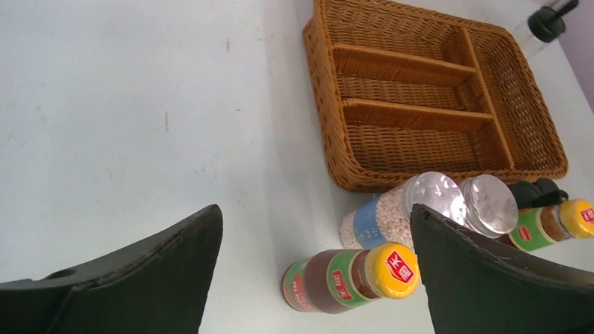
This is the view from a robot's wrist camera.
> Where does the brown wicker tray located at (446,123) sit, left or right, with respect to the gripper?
right
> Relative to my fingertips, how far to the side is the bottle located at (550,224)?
right by 20.8 cm
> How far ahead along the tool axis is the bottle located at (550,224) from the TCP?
around 6.3 cm
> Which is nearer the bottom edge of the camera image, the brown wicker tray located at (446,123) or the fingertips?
the fingertips
